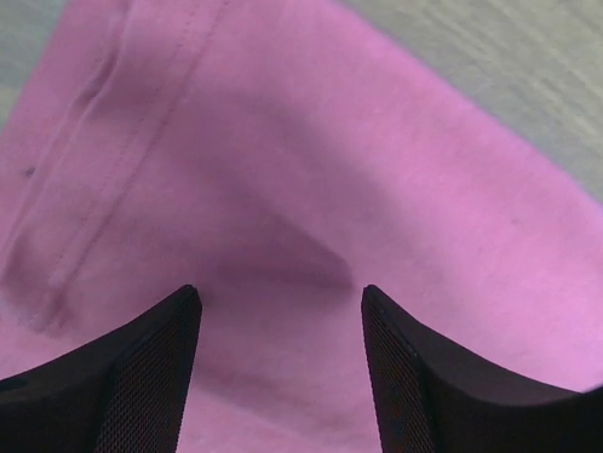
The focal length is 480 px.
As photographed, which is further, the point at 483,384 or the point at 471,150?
the point at 471,150

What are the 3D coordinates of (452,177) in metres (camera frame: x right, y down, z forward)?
(0.051, -0.016, 0.160)

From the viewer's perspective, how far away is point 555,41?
155mm

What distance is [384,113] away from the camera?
151 mm

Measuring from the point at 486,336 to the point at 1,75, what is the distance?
18.2 cm

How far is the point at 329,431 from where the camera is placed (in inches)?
7.06

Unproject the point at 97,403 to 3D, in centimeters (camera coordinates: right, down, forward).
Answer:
(-3.3, 2.8, 7.4)

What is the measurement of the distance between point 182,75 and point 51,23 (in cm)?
3.8

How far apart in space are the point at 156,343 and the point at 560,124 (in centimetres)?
14.7

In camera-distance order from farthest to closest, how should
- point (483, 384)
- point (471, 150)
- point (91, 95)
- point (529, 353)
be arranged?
1. point (529, 353)
2. point (471, 150)
3. point (91, 95)
4. point (483, 384)

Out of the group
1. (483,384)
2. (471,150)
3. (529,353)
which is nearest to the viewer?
(483,384)

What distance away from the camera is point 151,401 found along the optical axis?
0.101 m

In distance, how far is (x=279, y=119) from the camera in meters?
0.144

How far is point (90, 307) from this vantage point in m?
0.153

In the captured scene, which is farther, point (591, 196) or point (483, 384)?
point (591, 196)

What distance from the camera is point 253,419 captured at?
173 mm

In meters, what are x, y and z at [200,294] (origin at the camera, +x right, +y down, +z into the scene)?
(-0.034, 0.023, 0.157)

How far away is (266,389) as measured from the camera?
0.170 m

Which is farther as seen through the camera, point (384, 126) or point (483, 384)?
point (384, 126)

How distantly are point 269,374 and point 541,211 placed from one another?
0.114 meters

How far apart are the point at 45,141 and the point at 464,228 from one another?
0.137 metres

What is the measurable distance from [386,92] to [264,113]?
1.54 inches

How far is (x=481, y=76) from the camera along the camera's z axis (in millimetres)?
154
